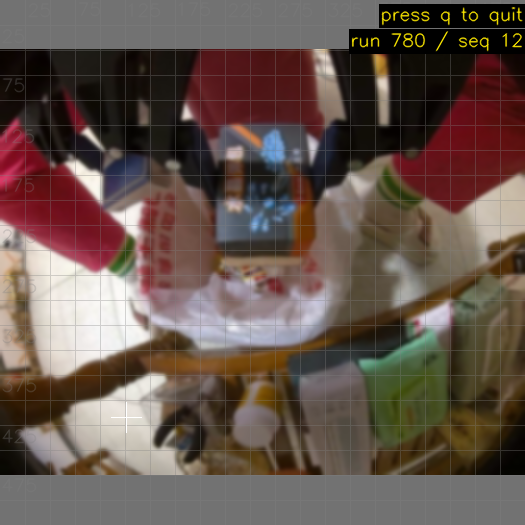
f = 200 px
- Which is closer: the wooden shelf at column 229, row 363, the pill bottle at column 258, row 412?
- The pill bottle.
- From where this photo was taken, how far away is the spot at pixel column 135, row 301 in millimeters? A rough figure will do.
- 346 millimeters.
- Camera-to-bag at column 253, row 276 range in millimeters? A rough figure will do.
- 366 millimeters.
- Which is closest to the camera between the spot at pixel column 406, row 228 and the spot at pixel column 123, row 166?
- The spot at pixel column 123, row 166.
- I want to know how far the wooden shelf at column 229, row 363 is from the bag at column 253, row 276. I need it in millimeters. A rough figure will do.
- 171 millimeters.
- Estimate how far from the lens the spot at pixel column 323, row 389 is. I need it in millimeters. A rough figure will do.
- 157 millimeters.
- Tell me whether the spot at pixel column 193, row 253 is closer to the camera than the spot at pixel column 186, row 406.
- Nope.
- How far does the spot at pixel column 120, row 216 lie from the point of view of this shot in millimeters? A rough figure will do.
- 509 millimeters.
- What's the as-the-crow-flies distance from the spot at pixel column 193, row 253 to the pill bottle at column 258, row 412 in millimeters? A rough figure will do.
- 255 millimeters.
